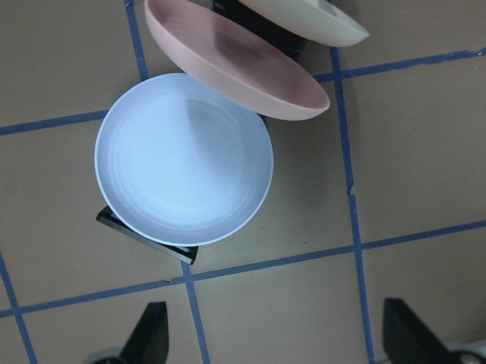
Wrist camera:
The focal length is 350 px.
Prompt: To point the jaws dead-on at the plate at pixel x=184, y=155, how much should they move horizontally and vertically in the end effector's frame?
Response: left 89 millimetres, up 60 millimetres

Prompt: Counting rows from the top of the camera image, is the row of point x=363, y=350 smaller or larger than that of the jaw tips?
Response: larger

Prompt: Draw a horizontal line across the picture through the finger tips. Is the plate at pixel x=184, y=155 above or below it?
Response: above

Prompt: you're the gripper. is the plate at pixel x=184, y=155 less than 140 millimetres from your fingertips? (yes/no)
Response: no

